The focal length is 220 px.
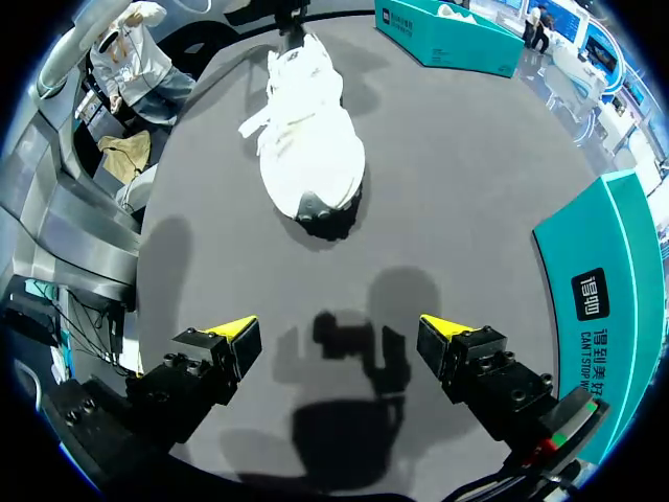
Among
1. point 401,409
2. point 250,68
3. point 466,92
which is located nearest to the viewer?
point 401,409

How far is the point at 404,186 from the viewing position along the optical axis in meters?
0.254

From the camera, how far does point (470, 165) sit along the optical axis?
0.255 meters

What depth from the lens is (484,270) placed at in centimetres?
20.9

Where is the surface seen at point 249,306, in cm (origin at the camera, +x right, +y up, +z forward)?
(-10.0, -7.4, 22.4)

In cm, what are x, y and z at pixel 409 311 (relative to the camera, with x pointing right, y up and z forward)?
(7.0, -7.1, 20.6)

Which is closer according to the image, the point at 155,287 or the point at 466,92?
the point at 155,287

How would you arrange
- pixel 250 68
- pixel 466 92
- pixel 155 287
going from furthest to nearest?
pixel 250 68
pixel 466 92
pixel 155 287

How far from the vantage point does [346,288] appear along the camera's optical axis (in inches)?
8.71

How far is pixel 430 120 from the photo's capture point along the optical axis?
0.951ft

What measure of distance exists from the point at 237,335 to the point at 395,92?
41.3 centimetres

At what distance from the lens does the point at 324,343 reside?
0.204 m

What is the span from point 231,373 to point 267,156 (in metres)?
0.172

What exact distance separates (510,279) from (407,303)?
0.442 ft

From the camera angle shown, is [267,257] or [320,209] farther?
[267,257]

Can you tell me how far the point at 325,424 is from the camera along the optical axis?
0.172 metres

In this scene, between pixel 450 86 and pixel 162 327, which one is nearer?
pixel 162 327

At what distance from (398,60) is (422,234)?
434 millimetres

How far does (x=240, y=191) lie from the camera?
0.278 m

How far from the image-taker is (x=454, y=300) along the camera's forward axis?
0.667ft

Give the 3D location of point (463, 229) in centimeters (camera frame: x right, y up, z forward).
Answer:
(14.4, 1.3, 22.8)

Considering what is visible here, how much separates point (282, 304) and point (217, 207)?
167 mm

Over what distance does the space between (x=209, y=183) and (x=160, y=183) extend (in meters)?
0.151
